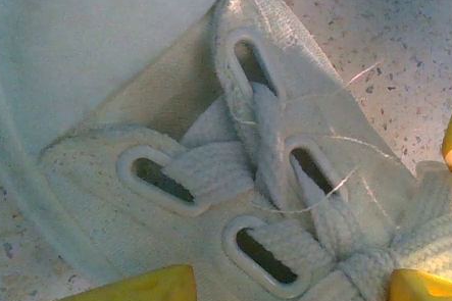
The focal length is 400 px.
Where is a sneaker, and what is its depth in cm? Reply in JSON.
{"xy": [166, 119], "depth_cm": 9.8}
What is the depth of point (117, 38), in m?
0.090
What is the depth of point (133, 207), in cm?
9.6
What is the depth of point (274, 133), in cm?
9.4
